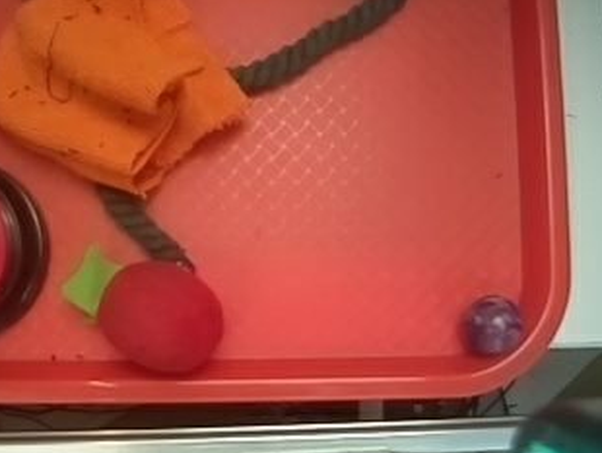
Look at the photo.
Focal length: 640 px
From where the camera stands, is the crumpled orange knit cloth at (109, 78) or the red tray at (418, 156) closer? The crumpled orange knit cloth
